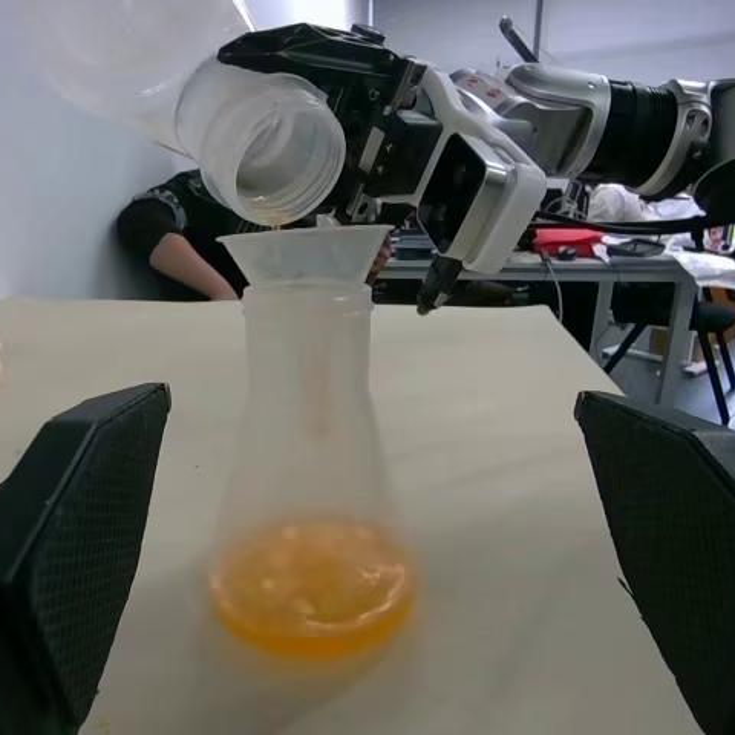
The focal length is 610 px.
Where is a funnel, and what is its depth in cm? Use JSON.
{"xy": [322, 253], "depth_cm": 18.0}
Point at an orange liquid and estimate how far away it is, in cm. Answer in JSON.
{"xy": [311, 588], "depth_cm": 23.0}
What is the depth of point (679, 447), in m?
0.073
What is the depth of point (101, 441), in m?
0.072
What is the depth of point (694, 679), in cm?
7.0
